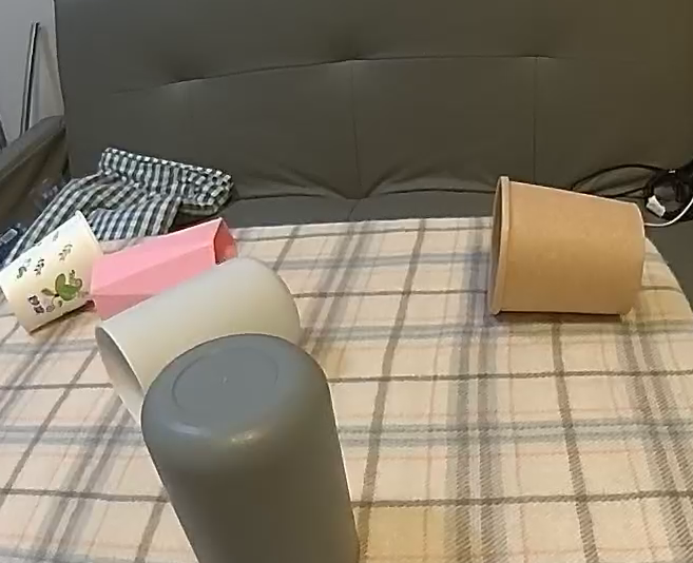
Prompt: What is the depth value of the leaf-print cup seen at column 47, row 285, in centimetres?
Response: 44.5 cm

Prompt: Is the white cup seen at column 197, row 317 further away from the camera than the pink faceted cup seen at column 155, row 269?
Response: no

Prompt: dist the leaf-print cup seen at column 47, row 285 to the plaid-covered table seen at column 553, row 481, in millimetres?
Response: 368 mm

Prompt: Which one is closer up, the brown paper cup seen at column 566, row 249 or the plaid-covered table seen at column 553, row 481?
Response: the plaid-covered table

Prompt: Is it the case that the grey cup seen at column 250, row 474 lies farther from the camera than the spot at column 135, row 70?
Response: no

